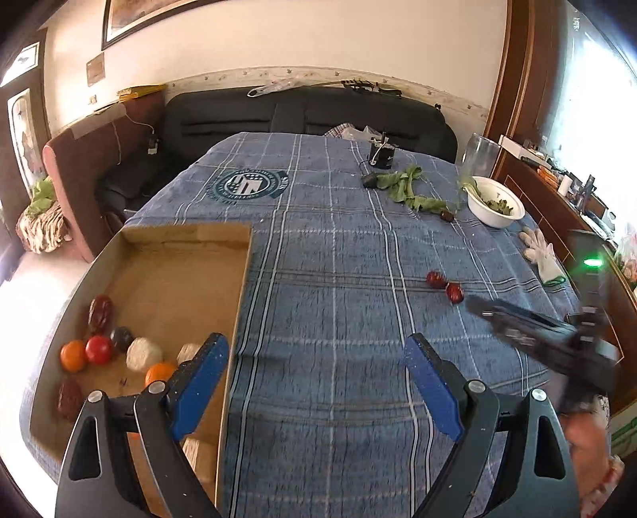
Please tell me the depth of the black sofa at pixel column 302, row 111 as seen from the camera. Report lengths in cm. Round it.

113 cm.

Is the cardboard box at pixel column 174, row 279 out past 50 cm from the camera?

No.

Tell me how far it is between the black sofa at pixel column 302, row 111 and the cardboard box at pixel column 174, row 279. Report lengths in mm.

1231 mm.

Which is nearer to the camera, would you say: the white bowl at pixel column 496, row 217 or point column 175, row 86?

The white bowl at pixel column 496, row 217.

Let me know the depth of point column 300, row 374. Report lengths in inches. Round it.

8 in.

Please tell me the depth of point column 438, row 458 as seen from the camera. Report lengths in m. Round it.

0.14 m.

